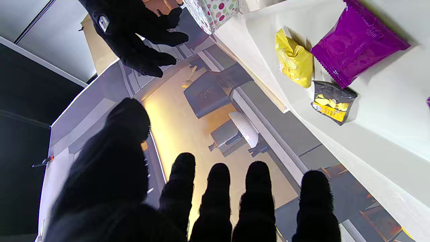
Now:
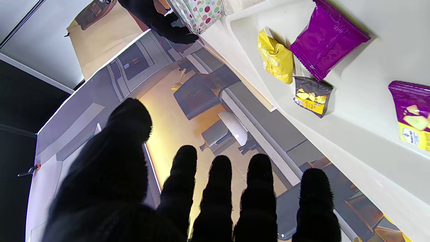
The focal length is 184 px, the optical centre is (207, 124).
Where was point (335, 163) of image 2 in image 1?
[351, 170]
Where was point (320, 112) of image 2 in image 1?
[340, 119]
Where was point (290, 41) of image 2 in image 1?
[311, 43]
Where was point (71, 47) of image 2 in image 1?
[84, 41]
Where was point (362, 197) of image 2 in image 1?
[379, 208]
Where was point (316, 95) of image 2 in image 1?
[337, 102]
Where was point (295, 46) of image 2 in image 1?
[317, 49]
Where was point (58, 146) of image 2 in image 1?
[70, 139]
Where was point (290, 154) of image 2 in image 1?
[303, 158]
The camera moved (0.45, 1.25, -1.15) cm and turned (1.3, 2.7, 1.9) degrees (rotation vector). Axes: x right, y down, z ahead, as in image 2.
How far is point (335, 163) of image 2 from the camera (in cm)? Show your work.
Match in image 1: (351, 170)
Lens distortion: small
With the camera's turn undone = (351, 170) rotated by (-1.3, -2.7, -1.9) degrees = (340, 168)
Parallax in x = 340 - 335 = 5 px, too small to triangulate
Estimated depth ≈ 44.2 cm
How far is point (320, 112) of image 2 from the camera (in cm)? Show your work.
Match in image 1: (340, 119)
Lens distortion: small
With the camera's turn undone = (340, 119) rotated by (-1.3, -2.7, -1.9) degrees = (327, 119)
Parallax in x = 327 - 320 = 7 px, too small to triangulate
Estimated depth ≈ 28.9 cm
